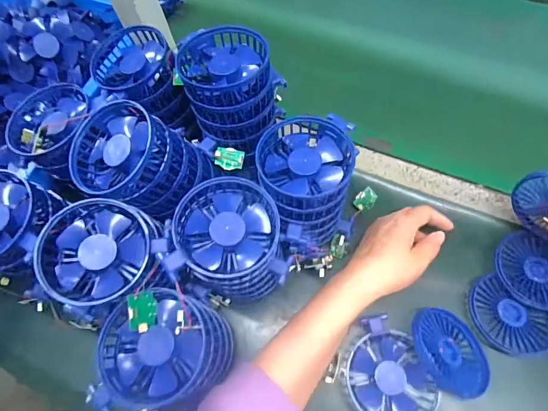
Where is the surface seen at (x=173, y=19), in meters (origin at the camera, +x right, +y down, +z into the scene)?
(-0.180, -0.330, 0.628)

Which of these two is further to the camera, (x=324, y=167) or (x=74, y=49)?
(x=74, y=49)

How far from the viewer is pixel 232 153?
0.389m

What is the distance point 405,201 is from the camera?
1.487 ft

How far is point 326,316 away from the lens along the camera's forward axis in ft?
1.072

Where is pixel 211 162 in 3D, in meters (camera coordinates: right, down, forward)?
(-0.069, -0.047, 0.388)

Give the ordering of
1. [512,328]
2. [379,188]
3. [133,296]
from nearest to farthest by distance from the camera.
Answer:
1. [133,296]
2. [512,328]
3. [379,188]

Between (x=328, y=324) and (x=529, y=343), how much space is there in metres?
0.224

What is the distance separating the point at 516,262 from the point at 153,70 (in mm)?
452

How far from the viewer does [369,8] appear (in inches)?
27.04

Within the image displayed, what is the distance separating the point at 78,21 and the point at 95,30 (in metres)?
0.023

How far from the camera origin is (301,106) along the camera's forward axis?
2.559 feet

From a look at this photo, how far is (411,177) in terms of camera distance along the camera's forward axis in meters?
0.466

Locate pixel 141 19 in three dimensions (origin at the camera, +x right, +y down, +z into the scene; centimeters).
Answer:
(-15.5, -21.6, 41.2)

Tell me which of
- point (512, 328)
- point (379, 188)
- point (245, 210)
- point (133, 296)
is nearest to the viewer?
point (133, 296)

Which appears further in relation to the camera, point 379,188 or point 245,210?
point 379,188

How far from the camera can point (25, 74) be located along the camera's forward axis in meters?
0.479

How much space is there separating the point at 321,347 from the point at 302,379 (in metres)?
0.033

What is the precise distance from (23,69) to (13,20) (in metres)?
0.117

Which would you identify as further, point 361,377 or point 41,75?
point 41,75

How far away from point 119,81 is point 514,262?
0.501m

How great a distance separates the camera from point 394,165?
47.0cm

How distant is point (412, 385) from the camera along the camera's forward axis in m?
0.375
